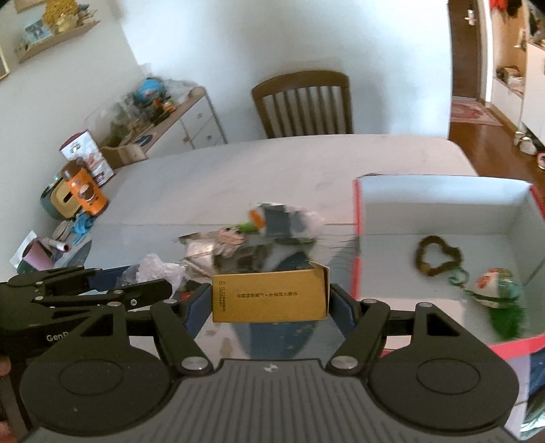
Prompt: How far off is the flat yellow cardboard carton from whoever took this picture in millimeters? Reply in plain English.
Response: That's 120 millimeters.

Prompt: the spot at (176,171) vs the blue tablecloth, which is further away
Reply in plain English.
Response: I can't spot any blue tablecloth.

